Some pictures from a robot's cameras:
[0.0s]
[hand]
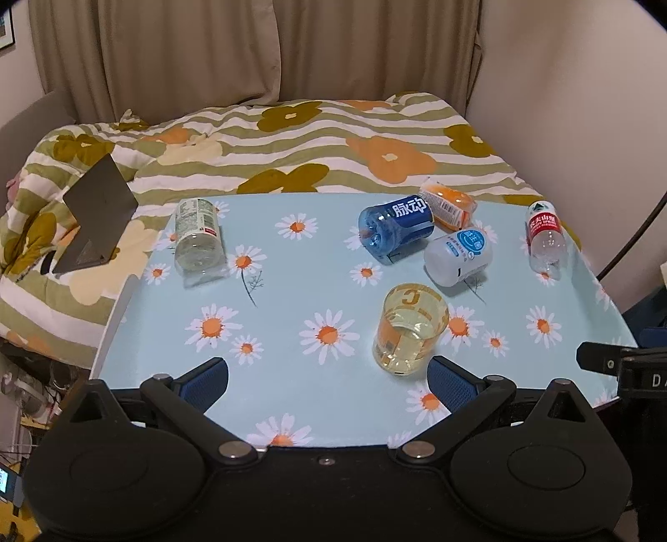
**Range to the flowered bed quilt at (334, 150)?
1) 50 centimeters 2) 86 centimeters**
2

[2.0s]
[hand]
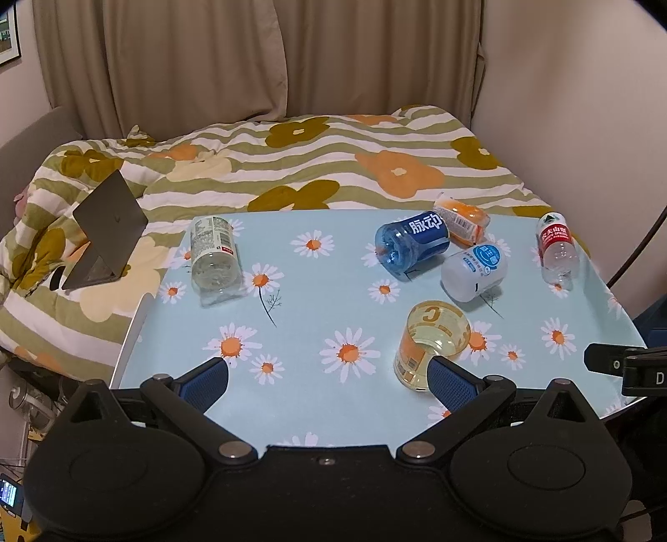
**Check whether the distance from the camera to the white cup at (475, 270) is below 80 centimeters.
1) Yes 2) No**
1

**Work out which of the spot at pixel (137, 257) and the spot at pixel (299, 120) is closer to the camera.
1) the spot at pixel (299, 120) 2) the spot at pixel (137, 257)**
2

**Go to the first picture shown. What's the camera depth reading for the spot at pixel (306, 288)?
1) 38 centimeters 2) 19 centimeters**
1

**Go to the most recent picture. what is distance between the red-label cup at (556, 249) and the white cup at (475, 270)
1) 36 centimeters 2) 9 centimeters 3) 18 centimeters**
3

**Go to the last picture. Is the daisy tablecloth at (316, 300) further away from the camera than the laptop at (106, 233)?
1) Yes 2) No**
2

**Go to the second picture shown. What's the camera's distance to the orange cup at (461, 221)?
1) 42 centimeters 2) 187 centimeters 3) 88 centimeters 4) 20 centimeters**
1

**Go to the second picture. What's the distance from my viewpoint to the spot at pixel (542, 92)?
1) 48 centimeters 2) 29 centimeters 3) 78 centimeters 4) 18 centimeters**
3

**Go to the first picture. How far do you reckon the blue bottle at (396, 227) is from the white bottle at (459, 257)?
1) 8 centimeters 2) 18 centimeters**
1

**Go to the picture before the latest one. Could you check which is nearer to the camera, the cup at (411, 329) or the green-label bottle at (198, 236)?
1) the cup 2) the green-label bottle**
1

